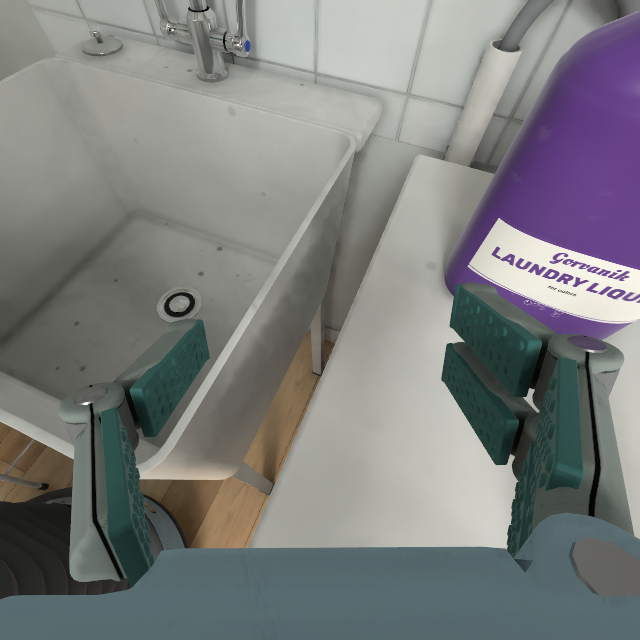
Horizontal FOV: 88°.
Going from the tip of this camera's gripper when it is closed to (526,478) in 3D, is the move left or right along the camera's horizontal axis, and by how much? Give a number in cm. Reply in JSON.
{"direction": "right", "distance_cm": 4.7}

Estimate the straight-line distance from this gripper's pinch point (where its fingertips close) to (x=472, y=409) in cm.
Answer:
5.7

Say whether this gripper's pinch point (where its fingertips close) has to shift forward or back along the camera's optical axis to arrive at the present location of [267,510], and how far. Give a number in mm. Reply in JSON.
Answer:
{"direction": "forward", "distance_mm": 109}

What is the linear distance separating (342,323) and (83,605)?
1109mm

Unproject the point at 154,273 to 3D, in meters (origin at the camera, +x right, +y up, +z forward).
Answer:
(-0.361, 0.101, 0.716)

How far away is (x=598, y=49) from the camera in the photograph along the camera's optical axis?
0.568 feet

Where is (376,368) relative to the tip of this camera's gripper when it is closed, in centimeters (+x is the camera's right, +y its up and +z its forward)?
(4.8, -3.4, 16.7)

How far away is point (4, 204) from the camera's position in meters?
0.558

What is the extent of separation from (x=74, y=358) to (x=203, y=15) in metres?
0.599

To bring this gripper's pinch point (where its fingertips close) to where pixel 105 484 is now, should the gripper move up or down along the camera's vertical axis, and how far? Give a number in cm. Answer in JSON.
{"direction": "down", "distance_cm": 2.2}

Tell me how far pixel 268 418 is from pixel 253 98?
905 mm

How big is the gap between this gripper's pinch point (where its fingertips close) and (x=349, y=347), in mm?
179

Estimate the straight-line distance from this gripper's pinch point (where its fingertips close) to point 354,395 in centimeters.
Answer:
16.5

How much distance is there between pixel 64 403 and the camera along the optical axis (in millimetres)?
85

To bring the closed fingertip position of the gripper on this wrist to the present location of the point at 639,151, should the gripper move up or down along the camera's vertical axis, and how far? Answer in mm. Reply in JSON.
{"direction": "up", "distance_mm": 101}

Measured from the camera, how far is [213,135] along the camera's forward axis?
55.4 centimetres

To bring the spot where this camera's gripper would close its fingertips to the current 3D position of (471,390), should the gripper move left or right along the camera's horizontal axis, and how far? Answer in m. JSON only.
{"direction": "right", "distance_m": 0.051}

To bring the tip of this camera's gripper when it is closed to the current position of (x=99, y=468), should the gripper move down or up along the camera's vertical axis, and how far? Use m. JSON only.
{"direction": "down", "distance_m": 0.020}

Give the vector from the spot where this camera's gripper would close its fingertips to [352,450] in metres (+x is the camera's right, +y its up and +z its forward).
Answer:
(0.023, -0.094, 0.131)

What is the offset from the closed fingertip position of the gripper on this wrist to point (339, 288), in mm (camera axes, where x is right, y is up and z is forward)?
(55, 104, 848)
